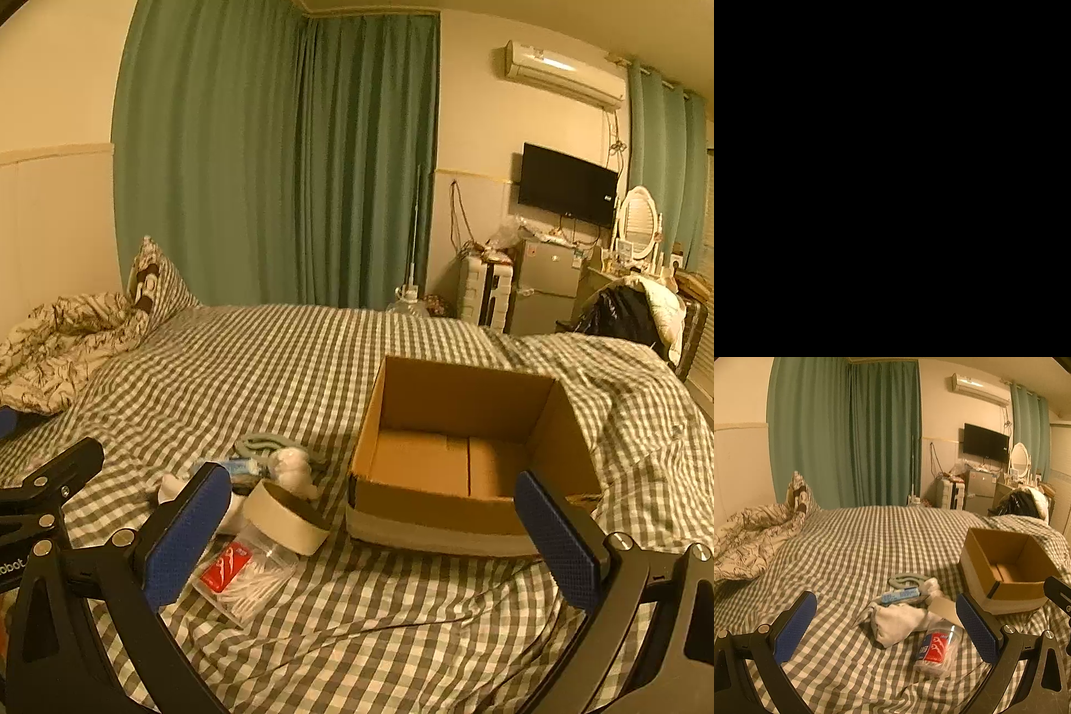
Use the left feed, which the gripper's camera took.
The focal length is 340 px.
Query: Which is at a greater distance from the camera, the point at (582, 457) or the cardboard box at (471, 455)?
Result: the cardboard box at (471, 455)
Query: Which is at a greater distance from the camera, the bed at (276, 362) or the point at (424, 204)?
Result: the point at (424, 204)
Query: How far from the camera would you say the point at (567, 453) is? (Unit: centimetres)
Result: Maybe 29.7 cm.
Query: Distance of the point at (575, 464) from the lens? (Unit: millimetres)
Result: 276 mm or so.
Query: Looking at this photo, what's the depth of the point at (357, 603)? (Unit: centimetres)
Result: Close to 23.8 cm.
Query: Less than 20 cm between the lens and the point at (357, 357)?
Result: no
